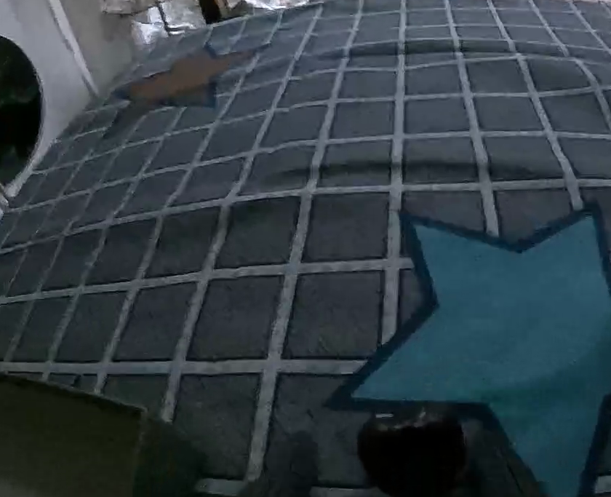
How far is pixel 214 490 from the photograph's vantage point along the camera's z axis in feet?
0.401

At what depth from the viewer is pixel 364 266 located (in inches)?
6.55

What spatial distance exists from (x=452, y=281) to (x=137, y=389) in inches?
4.86

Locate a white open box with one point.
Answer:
(3, 471)

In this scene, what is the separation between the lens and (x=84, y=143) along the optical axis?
1.085 feet

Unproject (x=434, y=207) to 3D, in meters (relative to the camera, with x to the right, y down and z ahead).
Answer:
(0.052, -0.018, 0.179)

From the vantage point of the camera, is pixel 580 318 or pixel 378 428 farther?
pixel 580 318

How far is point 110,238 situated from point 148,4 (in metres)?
1.352

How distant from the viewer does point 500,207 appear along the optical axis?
0.559 feet

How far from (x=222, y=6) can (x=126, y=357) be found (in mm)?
1690

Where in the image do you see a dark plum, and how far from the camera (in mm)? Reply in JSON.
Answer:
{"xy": [414, 456], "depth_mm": 99}

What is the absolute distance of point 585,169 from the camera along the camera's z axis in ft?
0.573

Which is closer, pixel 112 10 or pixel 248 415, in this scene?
pixel 248 415

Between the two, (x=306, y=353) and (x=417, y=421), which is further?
(x=306, y=353)

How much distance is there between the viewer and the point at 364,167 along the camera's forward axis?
0.207 meters

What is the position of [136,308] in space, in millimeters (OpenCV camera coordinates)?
(-74, 23, 184)

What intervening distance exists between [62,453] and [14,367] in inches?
2.86

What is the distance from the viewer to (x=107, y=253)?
0.218 meters

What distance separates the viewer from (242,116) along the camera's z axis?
273mm
